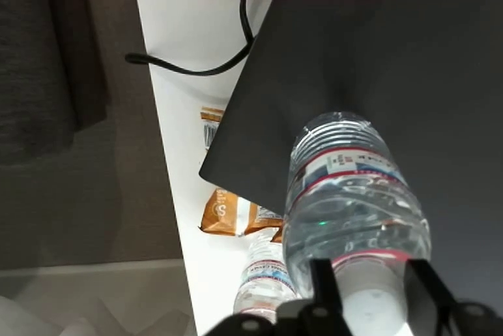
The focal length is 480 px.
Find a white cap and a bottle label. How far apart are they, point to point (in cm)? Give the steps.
White cap: pixel (369, 282), depth ≈ 16.3 cm
Bottle label: pixel (349, 160), depth ≈ 22.1 cm
Gap in the image plane ≈ 5.1 cm
Depth gap = 22.1 - 16.3 = 5.8 cm
Total distance = √(gap in the image plane² + depth gap²) = √(5.1² + 5.8²) = 7.7 cm
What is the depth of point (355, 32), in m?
0.31
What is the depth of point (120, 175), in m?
1.41
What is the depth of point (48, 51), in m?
0.91
